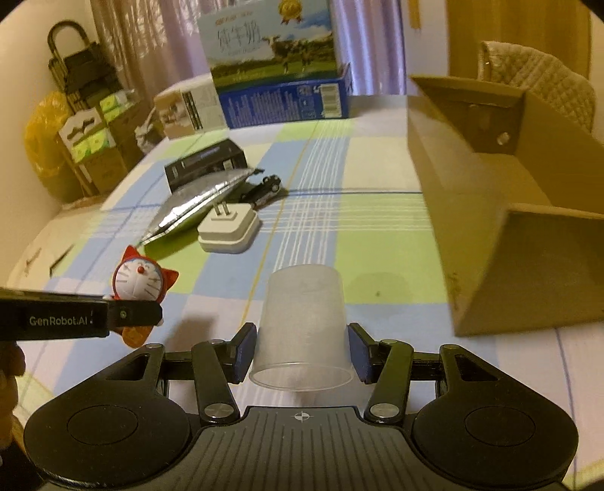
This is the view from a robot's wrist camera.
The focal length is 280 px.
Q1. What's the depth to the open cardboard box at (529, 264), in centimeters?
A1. About 13.3 centimeters.

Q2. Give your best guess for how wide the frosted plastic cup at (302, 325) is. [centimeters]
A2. About 4.2 centimeters.

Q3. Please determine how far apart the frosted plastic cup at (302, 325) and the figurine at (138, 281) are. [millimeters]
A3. About 138 millimeters.

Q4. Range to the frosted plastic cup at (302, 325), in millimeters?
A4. About 127 millimeters.

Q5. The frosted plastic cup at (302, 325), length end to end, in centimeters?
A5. About 6.8 centimeters.

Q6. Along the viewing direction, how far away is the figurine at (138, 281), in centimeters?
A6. About 18.8 centimeters.

